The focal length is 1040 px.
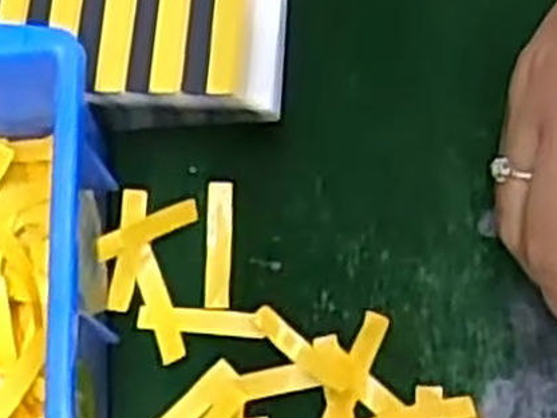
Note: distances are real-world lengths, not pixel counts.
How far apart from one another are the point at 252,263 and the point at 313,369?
1.52 inches

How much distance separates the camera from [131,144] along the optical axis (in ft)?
1.078

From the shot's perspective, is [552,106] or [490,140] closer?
[552,106]

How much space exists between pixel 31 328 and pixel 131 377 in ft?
0.110

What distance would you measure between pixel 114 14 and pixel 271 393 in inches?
5.03

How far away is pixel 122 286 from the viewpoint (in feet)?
1.034

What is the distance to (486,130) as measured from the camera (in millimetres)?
321

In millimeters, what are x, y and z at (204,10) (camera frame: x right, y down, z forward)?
(-23, -62, 325)

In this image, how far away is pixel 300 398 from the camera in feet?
0.985

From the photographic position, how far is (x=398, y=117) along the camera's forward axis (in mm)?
325

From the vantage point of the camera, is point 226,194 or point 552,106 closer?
point 552,106

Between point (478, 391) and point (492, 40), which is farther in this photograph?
point (492, 40)

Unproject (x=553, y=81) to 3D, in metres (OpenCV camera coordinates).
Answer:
(0.065, -0.030, 0.241)

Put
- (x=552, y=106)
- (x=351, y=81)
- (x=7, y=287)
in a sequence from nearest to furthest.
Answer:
(x=552, y=106) → (x=7, y=287) → (x=351, y=81)

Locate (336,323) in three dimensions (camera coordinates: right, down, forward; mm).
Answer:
(17, 34, 308)

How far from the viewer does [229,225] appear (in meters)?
0.319

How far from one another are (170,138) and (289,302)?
0.064m

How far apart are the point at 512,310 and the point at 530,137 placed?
7.3cm

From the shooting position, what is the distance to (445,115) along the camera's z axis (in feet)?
1.068

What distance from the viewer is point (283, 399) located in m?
0.301

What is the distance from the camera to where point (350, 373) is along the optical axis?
0.300 metres

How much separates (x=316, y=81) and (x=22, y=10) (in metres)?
0.096

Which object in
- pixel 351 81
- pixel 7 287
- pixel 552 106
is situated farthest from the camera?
pixel 351 81
